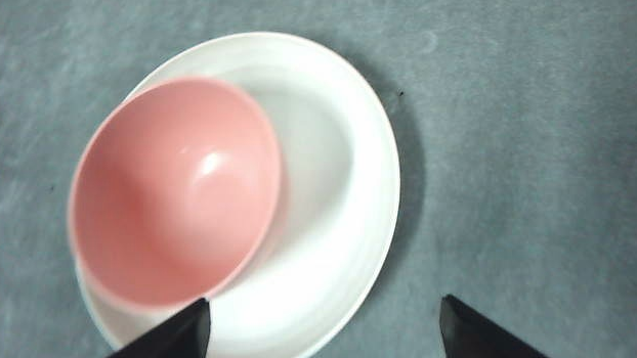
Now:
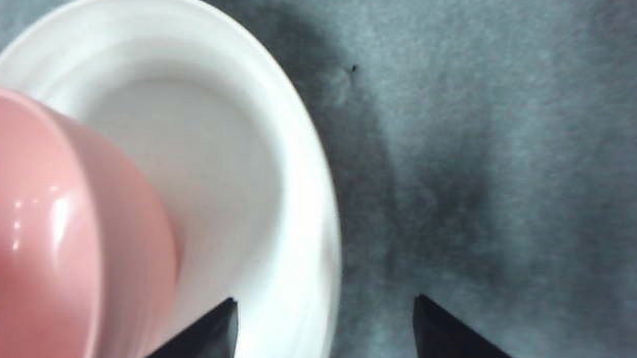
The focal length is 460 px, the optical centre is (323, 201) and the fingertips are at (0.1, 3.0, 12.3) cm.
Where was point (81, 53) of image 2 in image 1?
[217, 69]
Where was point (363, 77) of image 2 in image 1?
[406, 98]
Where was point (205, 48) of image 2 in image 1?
[306, 73]
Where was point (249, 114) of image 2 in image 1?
[331, 115]
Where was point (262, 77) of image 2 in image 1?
[347, 90]
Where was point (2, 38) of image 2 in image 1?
[138, 56]
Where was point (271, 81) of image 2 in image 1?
[355, 91]
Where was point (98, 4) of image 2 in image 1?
[240, 40]
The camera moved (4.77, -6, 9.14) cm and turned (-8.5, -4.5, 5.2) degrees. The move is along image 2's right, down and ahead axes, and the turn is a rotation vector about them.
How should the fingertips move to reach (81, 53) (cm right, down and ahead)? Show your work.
Match in image 1: (217, 69)
Lens distortion: small
Without the rotation = (217, 69) rotated by (8.5, 4.5, -5.2) degrees = (235, 3)
Parallax in x = 235 − 81 = 154 px
Pixels from centre = 235 − 323 = -88 px
Depth = (focal length × move right − pixels from centre × move ahead) ÷ parallax = (460 × 4.77 − (-88) × 9.14) ÷ 154 = (2194.2 − (-804.32)) ÷ 154 = 2998.52 ÷ 154 = 19.5 cm
Right of the camera = (x − centre x) × depth ÷ focal length = (81 − 323) × 19.5 ÷ 460 = -10.3 cm
Down from the camera = (y − centre y) × depth ÷ focal length = (53 − 201) × 19.5 ÷ 460 = -6.3 cm
From the fingertips = (right, down, depth) − fingertips = (-10.3, -6.3, 19.5) − (0.1, 3.0, 12.3) = (-10.4, -9.3, 7.2) cm
Between the fingers? no
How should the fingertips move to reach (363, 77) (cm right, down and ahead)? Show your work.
Match in image 1: (406, 98)
Lens distortion: small
Without the rotation = (406, 98) rotated by (8.5, 4.5, -5.2) degrees = (435, 11)
Parallax in x = 435 − 363 = 72 px
Pixels from centre = 435 − 323 = 112 px
Depth = (focal length × move right − pixels from centre × move ahead) ÷ parallax = (460 × 4.77 − 112 × 9.14) ÷ 72 = (2194.2 − 1023.68) ÷ 72 = 1170.52 ÷ 72 = 16.3 cm
Right of the camera = (x − centre x) × depth ÷ focal length = (363 − 323) × 16.3 ÷ 460 = 1.4 cm
Down from the camera = (y − centre y) × depth ÷ focal length = (77 − 201) × 16.3 ÷ 460 = -4.4 cm
From the fingertips = (right, down, depth) − fingertips = (1.4, -4.4, 16.3) − (0.1, 3.0, 12.3) = (1.3, -7.4, 4.0) cm
Between the fingers? no
